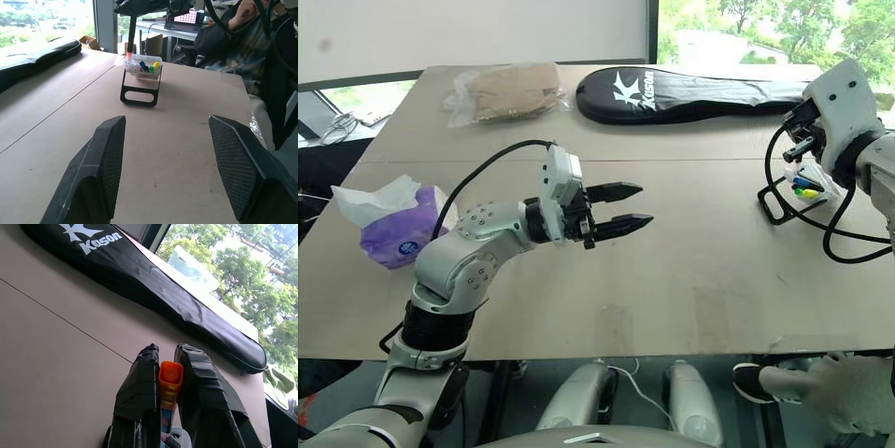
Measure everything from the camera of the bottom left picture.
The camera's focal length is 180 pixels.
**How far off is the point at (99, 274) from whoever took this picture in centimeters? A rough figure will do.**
33 centimetres.

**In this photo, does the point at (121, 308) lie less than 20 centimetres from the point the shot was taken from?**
No.

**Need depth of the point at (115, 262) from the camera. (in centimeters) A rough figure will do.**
35 centimetres.

